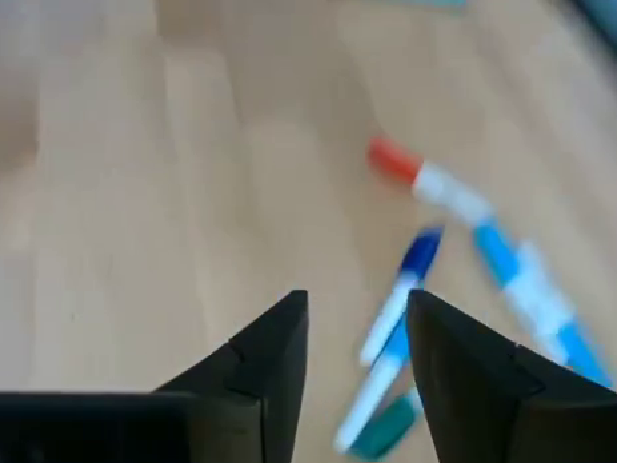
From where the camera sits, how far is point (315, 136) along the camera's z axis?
0.306 meters

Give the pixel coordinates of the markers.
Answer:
(404, 280)

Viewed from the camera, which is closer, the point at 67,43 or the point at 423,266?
the point at 423,266

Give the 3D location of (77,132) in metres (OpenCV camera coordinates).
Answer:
(-0.167, -0.072, 0.317)

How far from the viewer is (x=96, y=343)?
243 millimetres

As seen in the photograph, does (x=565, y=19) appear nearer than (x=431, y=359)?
No

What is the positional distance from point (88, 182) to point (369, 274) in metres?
0.199

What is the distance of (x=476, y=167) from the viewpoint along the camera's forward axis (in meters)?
0.288

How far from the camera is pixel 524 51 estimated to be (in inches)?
13.43

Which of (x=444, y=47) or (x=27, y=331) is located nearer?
(x=27, y=331)

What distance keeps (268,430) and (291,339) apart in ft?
0.056

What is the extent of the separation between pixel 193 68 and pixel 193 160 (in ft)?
0.301

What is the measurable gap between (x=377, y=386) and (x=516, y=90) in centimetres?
24.5

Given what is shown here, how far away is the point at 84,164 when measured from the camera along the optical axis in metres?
0.304

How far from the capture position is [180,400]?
3.8 cm

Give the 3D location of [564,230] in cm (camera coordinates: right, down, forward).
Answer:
(15.9, -0.1, 26.2)

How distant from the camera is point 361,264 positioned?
0.258 metres

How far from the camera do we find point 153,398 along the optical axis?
0.037 m
